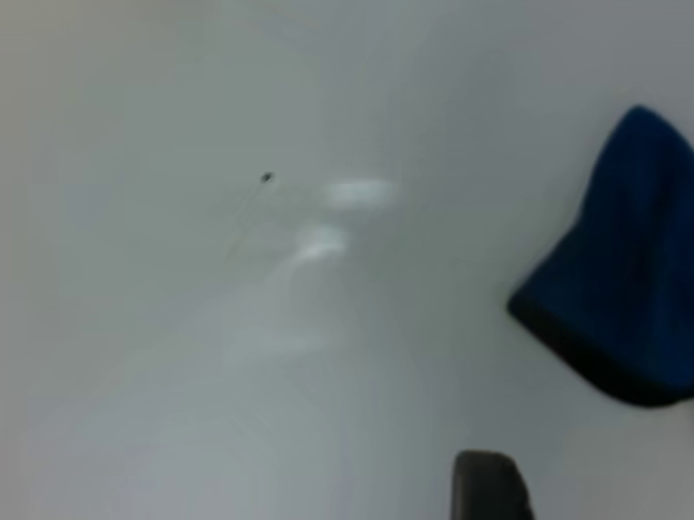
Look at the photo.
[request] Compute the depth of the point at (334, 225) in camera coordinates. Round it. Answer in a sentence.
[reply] From the look of it, the point at (334, 225) is 44 centimetres from the camera.
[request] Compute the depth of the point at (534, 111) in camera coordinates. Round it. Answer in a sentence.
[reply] From the look of it, the point at (534, 111) is 44 centimetres from the camera.
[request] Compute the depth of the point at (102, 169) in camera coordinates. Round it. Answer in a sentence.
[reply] From the look of it, the point at (102, 169) is 43 centimetres from the camera.
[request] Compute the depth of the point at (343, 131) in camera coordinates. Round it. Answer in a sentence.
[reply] From the look of it, the point at (343, 131) is 43 centimetres from the camera.
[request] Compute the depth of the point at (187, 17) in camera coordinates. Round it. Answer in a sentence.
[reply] From the look of it, the point at (187, 17) is 43 centimetres from the camera.
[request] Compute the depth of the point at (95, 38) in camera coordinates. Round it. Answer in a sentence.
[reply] From the look of it, the point at (95, 38) is 43 centimetres from the camera.
